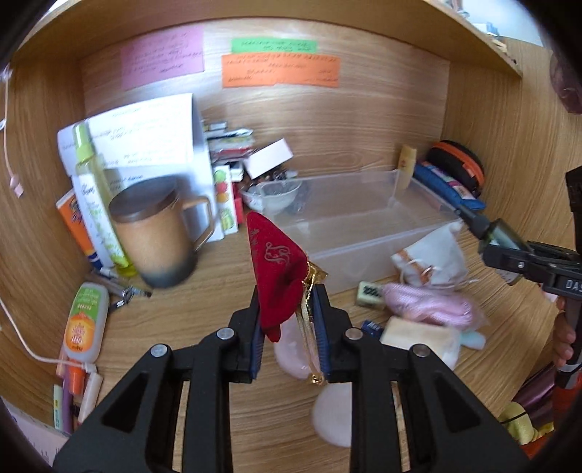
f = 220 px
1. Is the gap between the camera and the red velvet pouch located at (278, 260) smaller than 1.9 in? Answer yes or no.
No.
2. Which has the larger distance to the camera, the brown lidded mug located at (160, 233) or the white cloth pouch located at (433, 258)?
The white cloth pouch.
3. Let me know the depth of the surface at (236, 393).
~150 mm.
